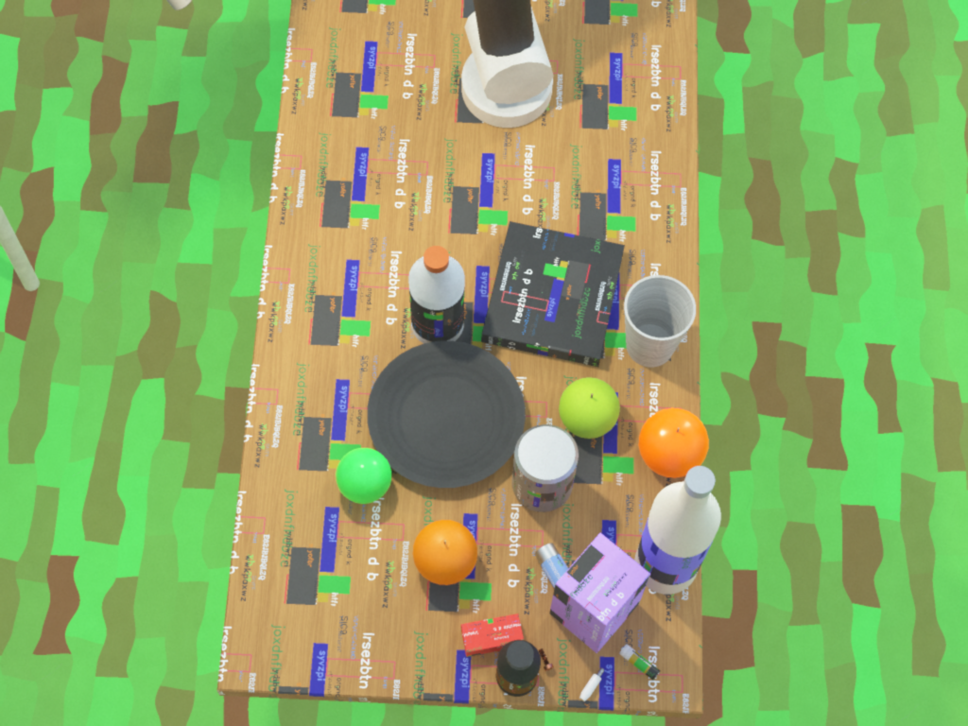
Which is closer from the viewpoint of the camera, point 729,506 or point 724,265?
point 729,506

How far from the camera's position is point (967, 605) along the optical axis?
108.59 inches

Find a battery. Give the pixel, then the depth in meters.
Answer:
(551, 562), 1.975 meters

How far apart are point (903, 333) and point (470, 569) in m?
1.29

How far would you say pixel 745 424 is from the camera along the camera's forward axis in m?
2.88

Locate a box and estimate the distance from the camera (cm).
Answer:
[491, 634], 194.3 cm

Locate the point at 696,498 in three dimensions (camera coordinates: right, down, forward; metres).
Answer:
(0.220, 0.141, 1.740)

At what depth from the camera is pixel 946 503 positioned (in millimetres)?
2828

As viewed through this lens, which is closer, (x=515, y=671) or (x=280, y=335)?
(x=515, y=671)

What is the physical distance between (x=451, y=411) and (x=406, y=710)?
78.3cm

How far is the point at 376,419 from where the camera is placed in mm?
2052

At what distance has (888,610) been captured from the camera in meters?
2.75

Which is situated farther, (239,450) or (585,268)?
(239,450)

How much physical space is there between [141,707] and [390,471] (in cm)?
89.8

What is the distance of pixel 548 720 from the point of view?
105.15 inches

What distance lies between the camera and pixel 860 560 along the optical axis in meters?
2.79

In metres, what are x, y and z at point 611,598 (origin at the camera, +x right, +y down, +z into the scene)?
(0.141, 0.261, 1.853)

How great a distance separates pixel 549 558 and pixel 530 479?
0.11m

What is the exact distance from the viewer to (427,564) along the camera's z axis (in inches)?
76.28
